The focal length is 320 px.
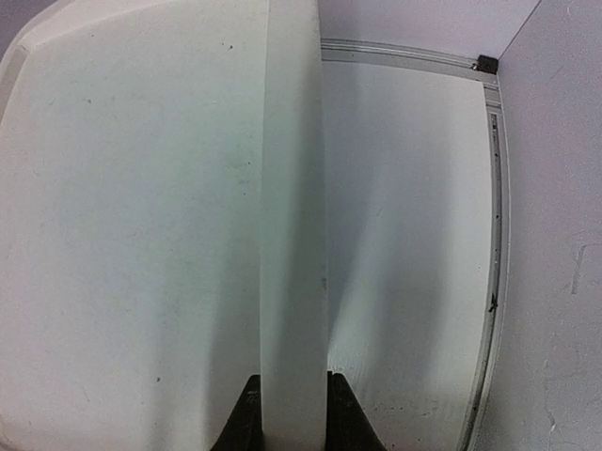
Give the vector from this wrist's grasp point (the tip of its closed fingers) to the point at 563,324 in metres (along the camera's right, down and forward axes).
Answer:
(0.243, 0.038, 0.119)

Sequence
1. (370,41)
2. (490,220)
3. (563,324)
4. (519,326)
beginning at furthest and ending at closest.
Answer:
(370,41), (490,220), (519,326), (563,324)

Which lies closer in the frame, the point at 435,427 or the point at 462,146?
the point at 435,427

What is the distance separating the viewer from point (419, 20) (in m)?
0.33

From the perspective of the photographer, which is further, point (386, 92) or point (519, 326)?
point (386, 92)

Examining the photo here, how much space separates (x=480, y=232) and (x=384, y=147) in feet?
0.49

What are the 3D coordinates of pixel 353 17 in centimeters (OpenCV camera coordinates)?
(7.5, -26.8, 35.1)

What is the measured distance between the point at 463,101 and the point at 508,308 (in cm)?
26.2

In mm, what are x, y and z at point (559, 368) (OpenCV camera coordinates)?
(239, 128, 204)

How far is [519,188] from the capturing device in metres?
0.32

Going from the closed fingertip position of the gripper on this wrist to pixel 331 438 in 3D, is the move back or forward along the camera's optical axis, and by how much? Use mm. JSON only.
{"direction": "back", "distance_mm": 28}

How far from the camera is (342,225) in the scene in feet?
1.14

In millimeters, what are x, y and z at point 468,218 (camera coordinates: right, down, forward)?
(198, -9, 332)

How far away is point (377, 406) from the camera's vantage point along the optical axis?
30.9 cm

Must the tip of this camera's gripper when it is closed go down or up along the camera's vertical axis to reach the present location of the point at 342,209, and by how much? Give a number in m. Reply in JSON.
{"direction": "up", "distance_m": 0.069}

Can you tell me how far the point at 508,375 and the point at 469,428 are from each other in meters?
0.08

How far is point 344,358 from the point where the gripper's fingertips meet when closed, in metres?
0.25

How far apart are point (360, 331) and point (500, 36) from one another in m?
0.42

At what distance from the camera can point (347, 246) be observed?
0.34 m

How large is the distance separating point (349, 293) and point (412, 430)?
0.590 feet

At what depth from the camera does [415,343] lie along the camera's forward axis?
0.32 m

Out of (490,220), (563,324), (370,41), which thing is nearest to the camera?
(563,324)

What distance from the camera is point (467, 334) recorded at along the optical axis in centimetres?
31.1

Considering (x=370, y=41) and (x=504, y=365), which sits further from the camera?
(x=370, y=41)

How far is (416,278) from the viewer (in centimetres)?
32.8

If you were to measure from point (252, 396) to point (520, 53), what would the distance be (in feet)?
1.51

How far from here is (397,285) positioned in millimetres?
330
